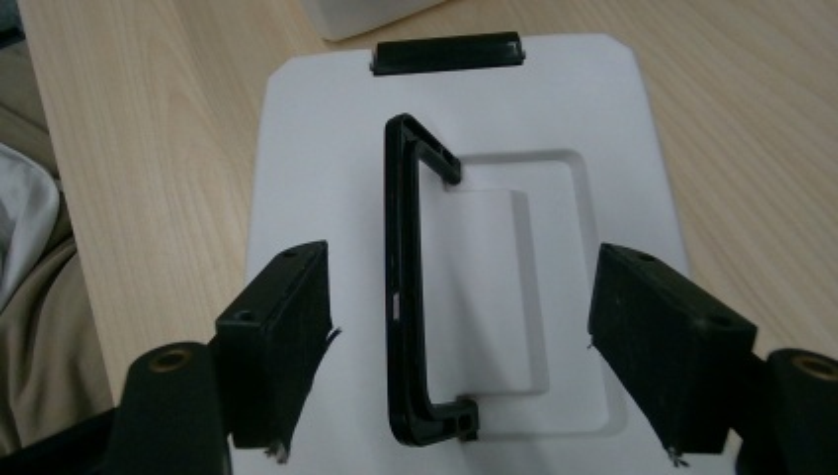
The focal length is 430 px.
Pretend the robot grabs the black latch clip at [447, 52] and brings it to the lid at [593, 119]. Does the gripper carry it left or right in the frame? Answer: right
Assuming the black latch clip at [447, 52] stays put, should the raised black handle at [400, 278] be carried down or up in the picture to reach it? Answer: up
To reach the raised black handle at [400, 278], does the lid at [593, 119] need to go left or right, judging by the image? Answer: left
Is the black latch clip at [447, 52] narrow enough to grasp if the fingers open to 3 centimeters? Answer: yes
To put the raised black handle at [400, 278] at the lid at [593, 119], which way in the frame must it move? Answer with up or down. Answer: up
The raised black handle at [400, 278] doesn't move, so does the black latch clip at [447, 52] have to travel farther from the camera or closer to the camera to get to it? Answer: closer
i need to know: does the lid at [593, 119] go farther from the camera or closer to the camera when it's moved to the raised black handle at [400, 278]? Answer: closer
